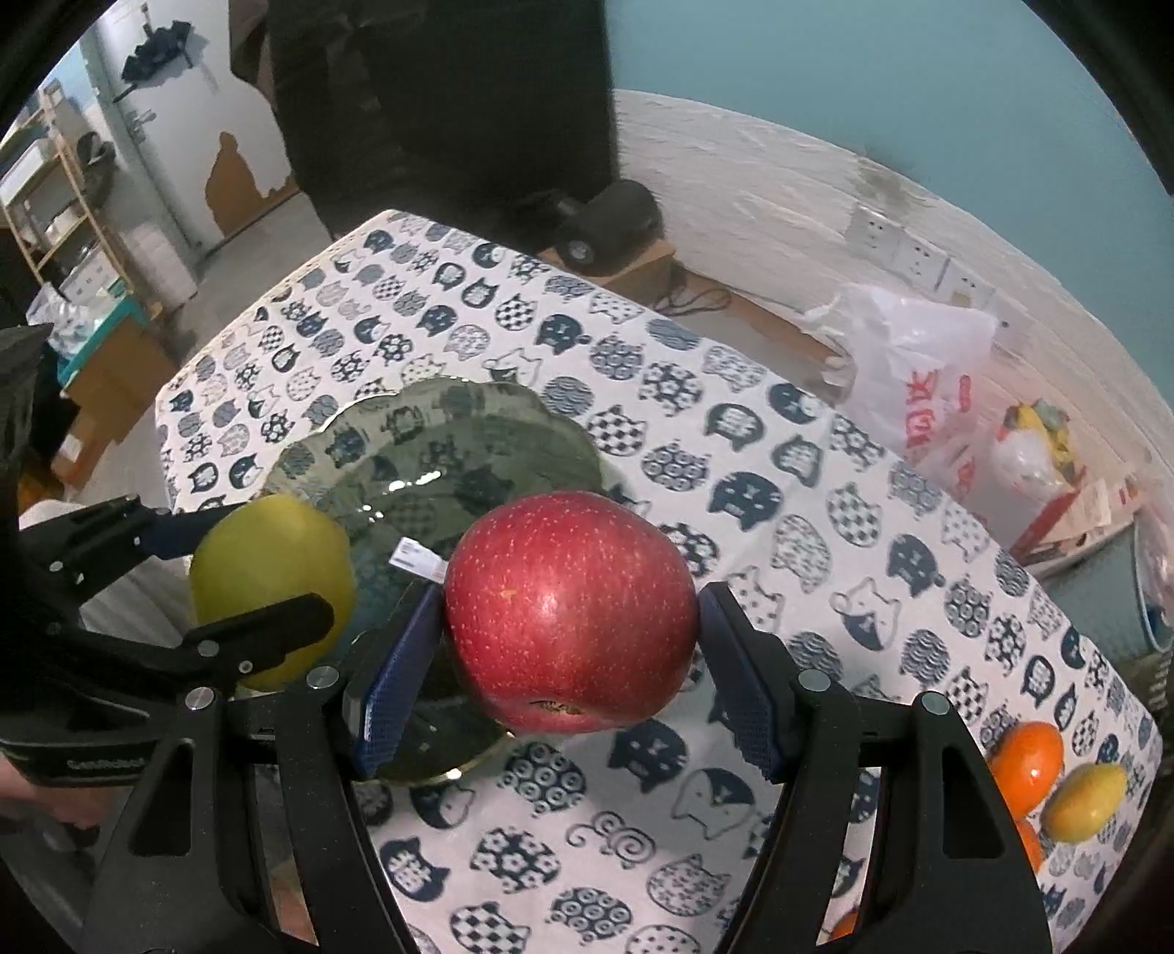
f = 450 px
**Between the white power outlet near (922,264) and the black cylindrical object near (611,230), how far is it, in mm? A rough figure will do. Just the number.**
549

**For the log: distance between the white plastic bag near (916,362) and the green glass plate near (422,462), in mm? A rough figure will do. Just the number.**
618

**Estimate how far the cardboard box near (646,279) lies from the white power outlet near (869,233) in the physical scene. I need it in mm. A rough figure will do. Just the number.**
453

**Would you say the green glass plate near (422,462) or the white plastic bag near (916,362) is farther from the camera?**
white plastic bag

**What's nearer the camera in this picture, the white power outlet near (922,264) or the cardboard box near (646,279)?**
white power outlet

